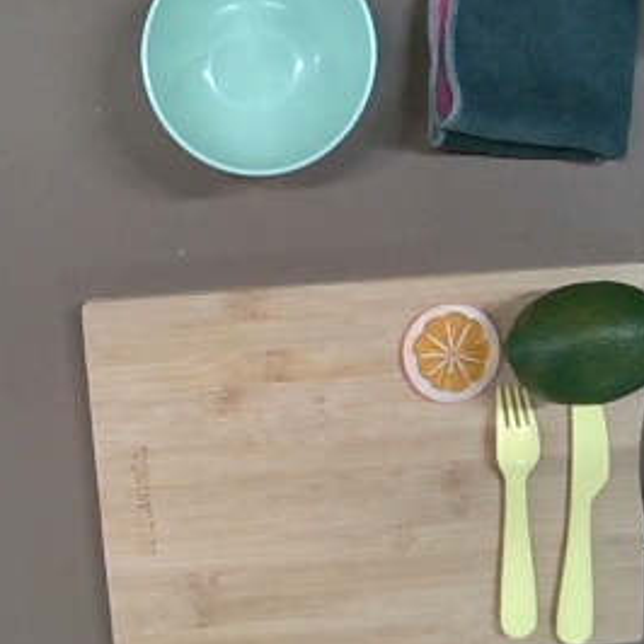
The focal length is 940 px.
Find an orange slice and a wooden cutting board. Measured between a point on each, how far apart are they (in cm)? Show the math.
Orange slice: pixel (449, 354), depth ≈ 53.8 cm
Wooden cutting board: pixel (303, 512), depth ≈ 55.8 cm
Gap across the image ≈ 12.4 cm
Depth gap = 55.8 - 53.8 = 2.0 cm
Total distance = √(gap across the image² + depth gap²) = √(12.4² + 2.0²) = 12.6 cm
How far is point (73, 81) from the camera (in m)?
0.527
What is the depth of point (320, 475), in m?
0.554
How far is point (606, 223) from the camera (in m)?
0.544
